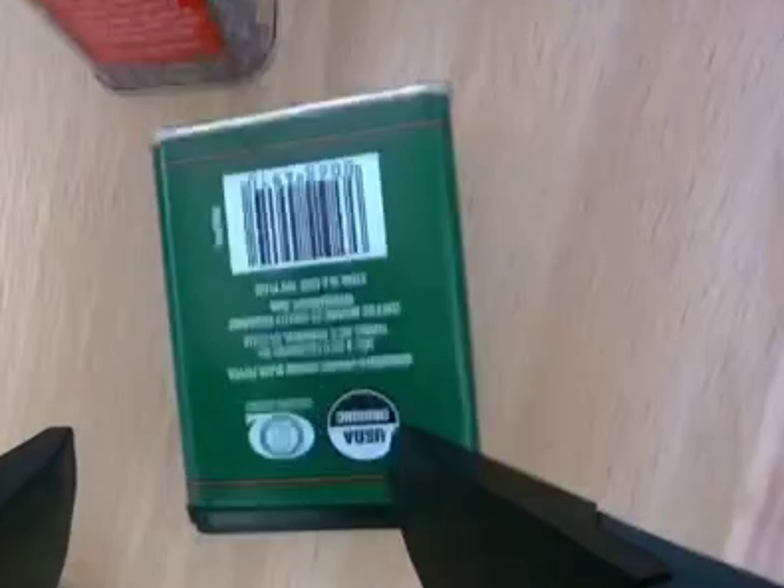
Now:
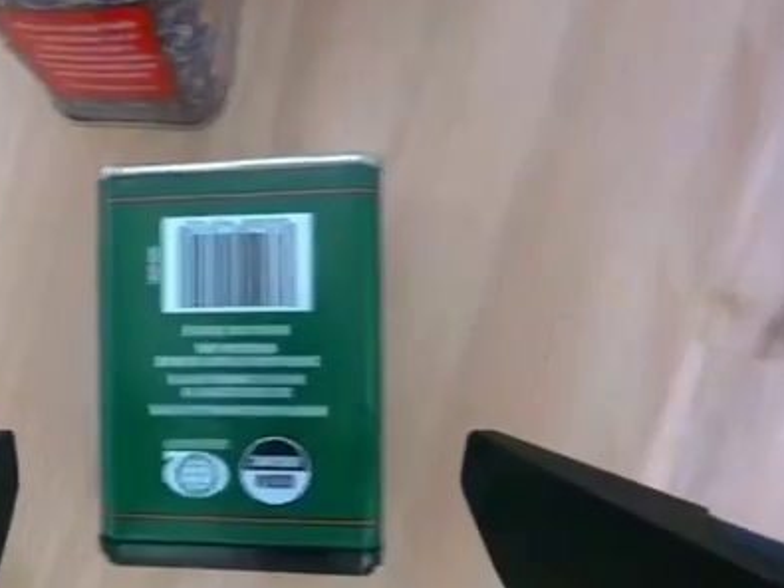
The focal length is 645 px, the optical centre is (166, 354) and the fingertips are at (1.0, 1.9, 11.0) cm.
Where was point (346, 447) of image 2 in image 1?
[434, 395]
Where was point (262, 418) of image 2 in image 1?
[345, 372]
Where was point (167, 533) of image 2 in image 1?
[255, 498]
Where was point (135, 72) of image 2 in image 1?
[177, 30]
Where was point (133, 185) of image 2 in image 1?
[189, 146]
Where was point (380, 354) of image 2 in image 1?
[464, 292]
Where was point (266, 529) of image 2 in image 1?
[357, 487]
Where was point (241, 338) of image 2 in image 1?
[316, 292]
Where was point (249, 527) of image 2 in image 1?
[339, 486]
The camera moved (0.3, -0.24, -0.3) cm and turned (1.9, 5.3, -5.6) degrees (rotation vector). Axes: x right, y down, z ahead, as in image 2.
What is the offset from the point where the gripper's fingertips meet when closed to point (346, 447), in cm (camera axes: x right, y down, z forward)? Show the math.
Same point in image 1: (434, 395)
Lens distortion: small, but the parallax is too slight for a reliable depth
Depth ≈ 12.2 cm
Right of the camera = (x − centre x) × depth ÷ focal length = (346 − 166) × 12.2 ÷ 645 = 3.4 cm
Down from the camera = (y − centre y) × depth ÷ focal length = (447 − 354) × 12.2 ÷ 645 = 1.8 cm
Offset = (right, down, depth) − fingertips = (3.4, 1.8, 12.2) − (1.0, 1.9, 11.0) = (2.4, -0.1, 1.2) cm
Would closing now pinch that exact spot? maybe
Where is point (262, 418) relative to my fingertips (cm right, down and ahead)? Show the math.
Same point in image 1: (345, 372)
Lens distortion: small
Without the rotation = (345, 372) rotated by (-1.9, -5.3, 5.6) degrees = (279, 407)
Disparity in x = 279 − 262 = 17 px
Pixels from centre = 279 − 166 = 113 px
Depth = (focal length × move right − pixels from centre × move ahead) ÷ disparity = (645 × 0.3 − 113 × (-0.3)) ÷ 17 = (193.5 − (-33.9)) ÷ 17 = 227.4 ÷ 17 = 13.4 cm
Right of the camera = (x − centre x) × depth ÷ focal length = (262 − 166) × 13.4 ÷ 645 = 2.0 cm
Down from the camera = (y − centre y) × depth ÷ focal length = (418 − 354) × 13.4 ÷ 645 = 1.3 cm
Offset = (right, down, depth) − fingertips = (2.0, 1.3, 13.4) − (1.0, 1.9, 11.0) = (1.0, -0.6, 2.4) cm
Would closing now pinch that exact spot? no
